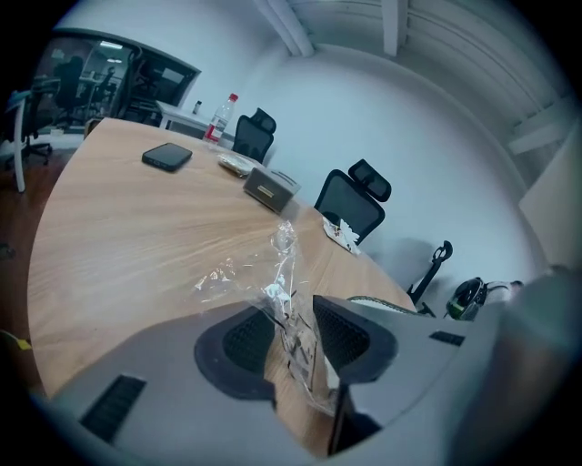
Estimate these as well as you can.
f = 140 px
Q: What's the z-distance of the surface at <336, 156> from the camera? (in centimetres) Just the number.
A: 131.3
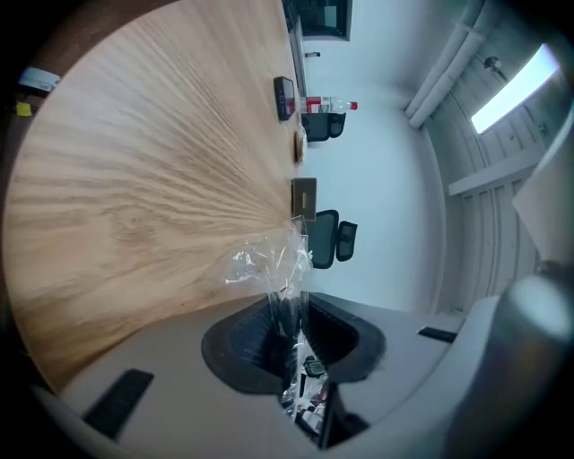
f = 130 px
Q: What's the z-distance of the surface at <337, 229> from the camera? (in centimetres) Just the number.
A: 104.5
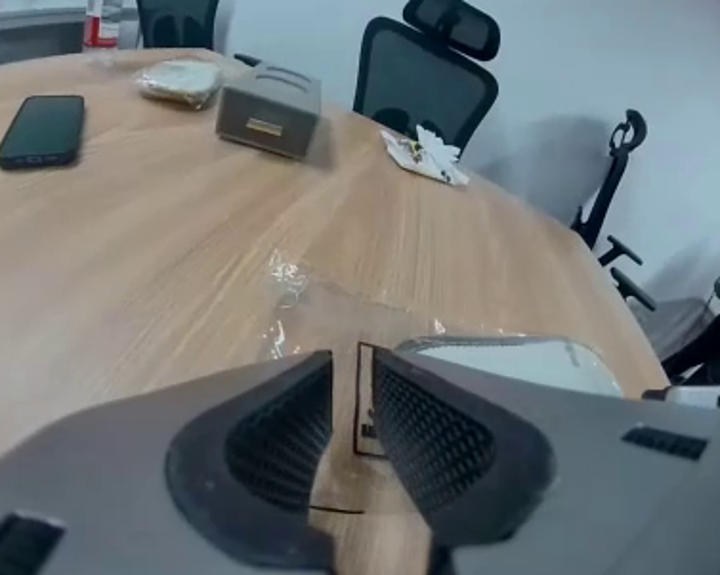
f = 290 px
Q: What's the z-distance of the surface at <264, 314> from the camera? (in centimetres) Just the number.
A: 18.4
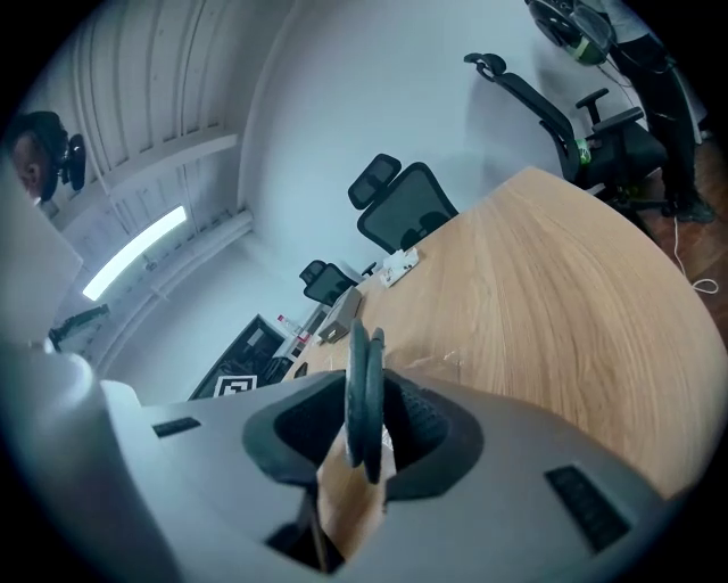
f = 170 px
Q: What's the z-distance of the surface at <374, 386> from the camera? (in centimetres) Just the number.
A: 8.0
